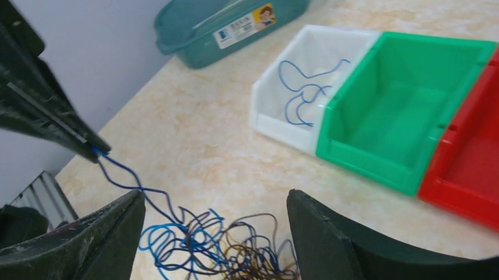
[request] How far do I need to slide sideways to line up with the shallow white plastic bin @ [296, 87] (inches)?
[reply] Best guess: 4.7 inches right.
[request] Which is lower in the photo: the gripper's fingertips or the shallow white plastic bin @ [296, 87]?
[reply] In the photo, the gripper's fingertips appear lower than the shallow white plastic bin @ [296, 87].
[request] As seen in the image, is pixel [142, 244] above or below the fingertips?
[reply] Pixel [142, 244] appears below the fingertips in the image.
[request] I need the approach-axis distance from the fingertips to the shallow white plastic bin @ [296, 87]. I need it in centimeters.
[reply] That'd be 31.0 centimeters.
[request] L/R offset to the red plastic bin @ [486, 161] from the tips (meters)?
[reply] Looks like 0.288 meters right.
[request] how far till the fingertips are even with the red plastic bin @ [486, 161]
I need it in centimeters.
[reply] 11.8 centimeters along the approach axis.
